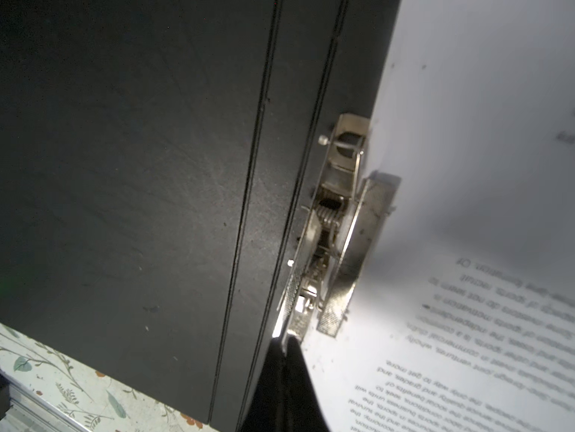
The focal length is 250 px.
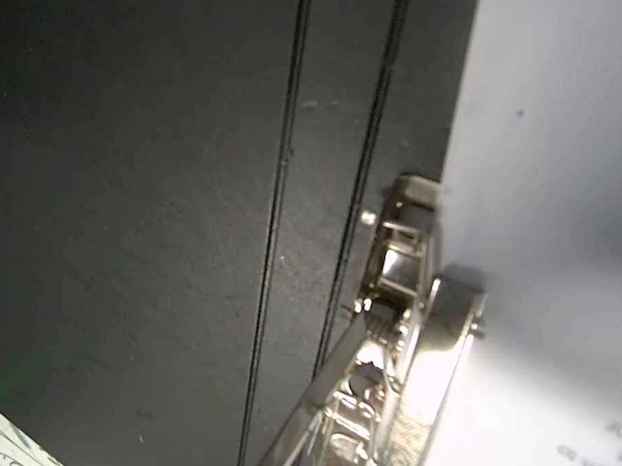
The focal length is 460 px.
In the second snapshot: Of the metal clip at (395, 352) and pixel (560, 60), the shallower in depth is pixel (560, 60).
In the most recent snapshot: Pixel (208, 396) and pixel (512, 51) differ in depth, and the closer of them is pixel (512, 51).
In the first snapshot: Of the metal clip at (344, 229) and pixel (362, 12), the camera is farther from the metal clip at (344, 229).
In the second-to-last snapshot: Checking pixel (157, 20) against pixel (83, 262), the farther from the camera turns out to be pixel (83, 262).
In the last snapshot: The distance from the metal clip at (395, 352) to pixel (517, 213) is 4.0 centimetres.
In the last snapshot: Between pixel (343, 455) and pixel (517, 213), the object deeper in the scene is pixel (343, 455).
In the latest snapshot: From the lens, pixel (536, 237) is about 9.6 centimetres away.
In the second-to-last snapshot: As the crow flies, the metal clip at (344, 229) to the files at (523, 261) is 6.1 centimetres.
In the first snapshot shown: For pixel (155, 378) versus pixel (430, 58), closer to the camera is pixel (430, 58).
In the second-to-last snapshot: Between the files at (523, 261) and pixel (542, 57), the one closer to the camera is pixel (542, 57).
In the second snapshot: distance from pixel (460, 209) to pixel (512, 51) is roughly 2.9 centimetres
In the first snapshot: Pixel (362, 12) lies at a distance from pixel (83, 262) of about 17.9 centimetres.
